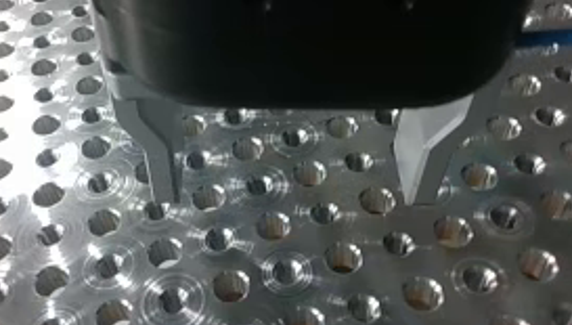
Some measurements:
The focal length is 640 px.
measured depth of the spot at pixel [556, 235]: 16.1 centimeters
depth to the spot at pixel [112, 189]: 17.5 centimeters
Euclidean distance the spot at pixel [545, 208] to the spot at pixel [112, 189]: 11.5 centimeters
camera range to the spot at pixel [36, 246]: 16.4 centimeters
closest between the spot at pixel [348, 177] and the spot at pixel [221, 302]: the spot at pixel [221, 302]
